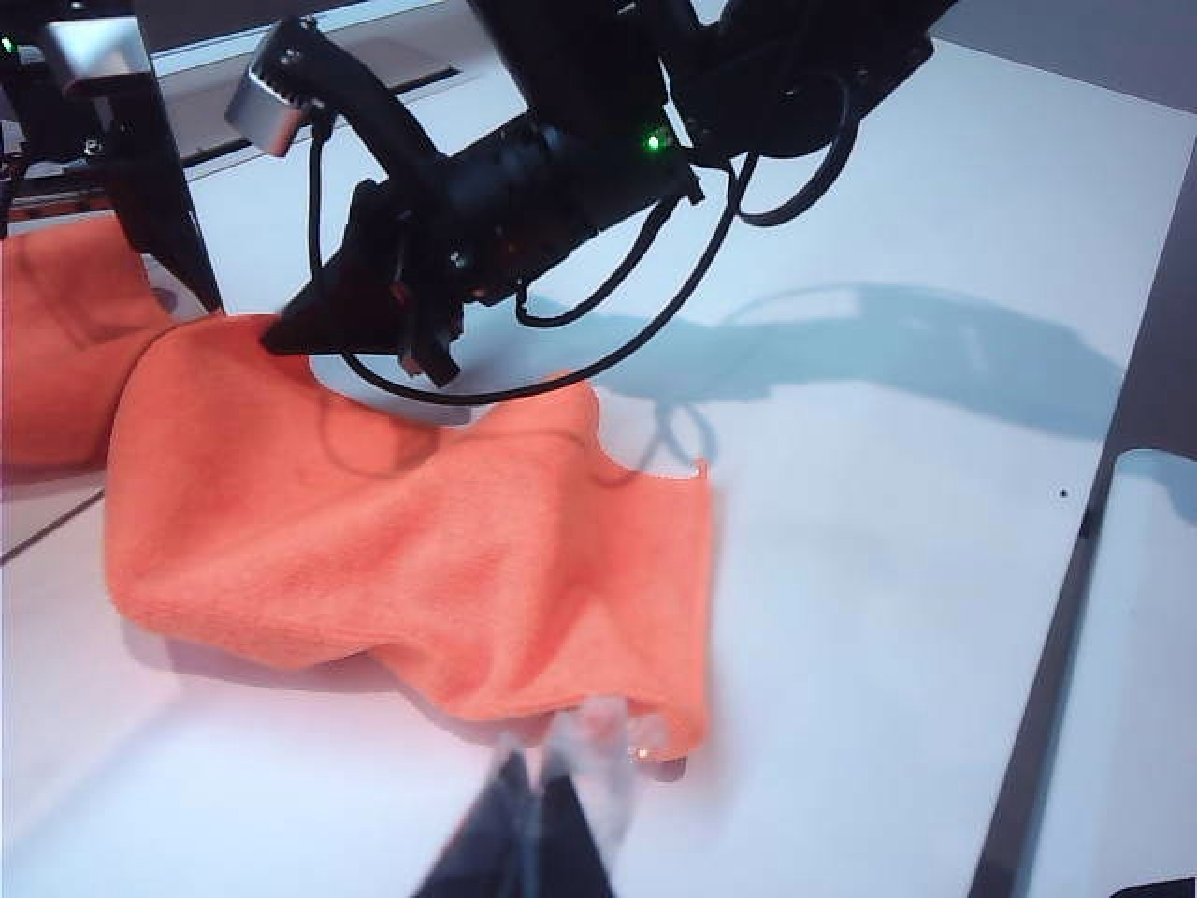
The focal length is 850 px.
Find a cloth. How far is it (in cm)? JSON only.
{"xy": [296, 528], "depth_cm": 29.4}
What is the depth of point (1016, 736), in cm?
32.3
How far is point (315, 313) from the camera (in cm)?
36.3
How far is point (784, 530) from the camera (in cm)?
38.4
